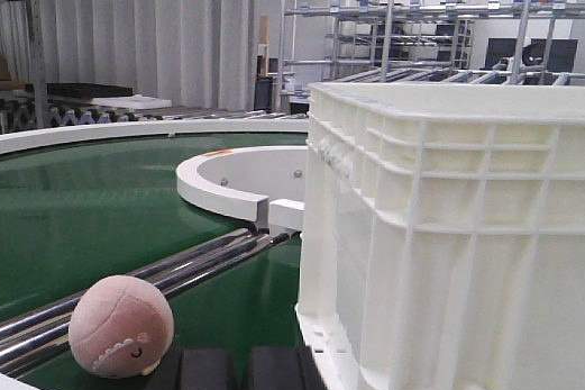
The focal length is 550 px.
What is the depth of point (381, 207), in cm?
28.2
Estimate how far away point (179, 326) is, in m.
0.552
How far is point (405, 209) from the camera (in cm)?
26.6
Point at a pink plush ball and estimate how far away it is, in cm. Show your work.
Pixel: (122, 327)
Opposite edges: (69, 327), (173, 327)
Apparent span = 173 - 69 = 104 px
Physical span ≈ 8.2 cm
Distance = focal length × physical span / apparent span = 550 × 8.2 / 104 = 43.4 cm
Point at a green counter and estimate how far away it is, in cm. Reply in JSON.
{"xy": [26, 226], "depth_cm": 80.9}
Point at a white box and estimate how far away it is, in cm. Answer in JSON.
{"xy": [453, 281], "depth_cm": 26.8}
